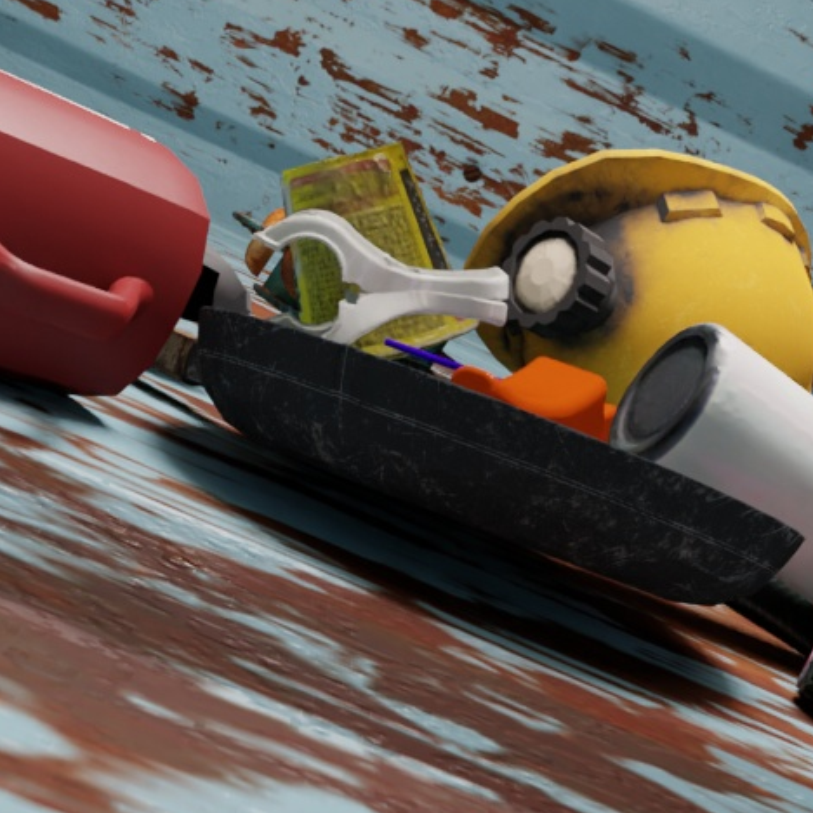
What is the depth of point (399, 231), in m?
0.806
